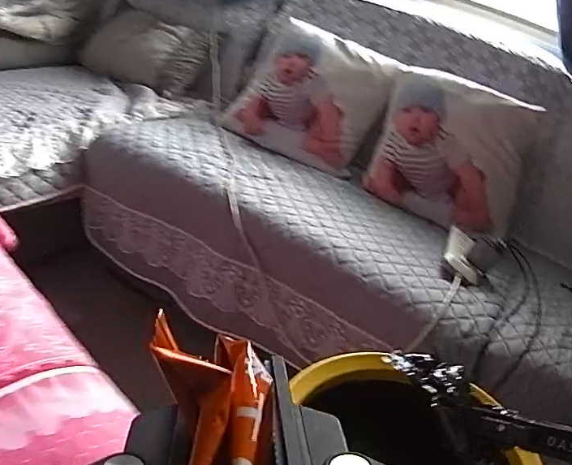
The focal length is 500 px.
From the camera, how far is the spot at pixel x=357, y=28?
[a] 736 mm
[b] 1399 mm
[c] 204 mm
[d] 387 mm
=> [b]
Could you estimate how far the spot at pixel x=537, y=316 is from the camera?
[a] 389 mm
[b] 831 mm
[c] 1774 mm
=> [b]
What depth would a depth sensor at the camera report for the spot at pixel x=296, y=127?
[a] 1247 mm
[b] 1759 mm
=> [a]
Find the depth of the spot at pixel x=98, y=119.
[a] 4168 mm
[b] 2217 mm
[c] 1180 mm
=> [c]
How far apart are the spot at pixel x=372, y=194 and the spot at pixel x=296, y=127 in real space, point to point?
[a] 444 mm
[b] 258 mm
=> [b]
The spot at pixel x=357, y=28 is how far from the spot at pixel x=395, y=83?
[a] 272 mm
[b] 572 mm
[c] 1200 mm
[d] 130 mm
=> [a]
Between the spot at pixel x=464, y=127 and the spot at pixel x=537, y=316, what's the distance?
[a] 290 mm
[b] 491 mm
=> [b]
What's the camera depth reading for the spot at pixel x=464, y=127?
[a] 5001 mm
[b] 1112 mm
[c] 525 mm
[d] 2359 mm
=> [b]
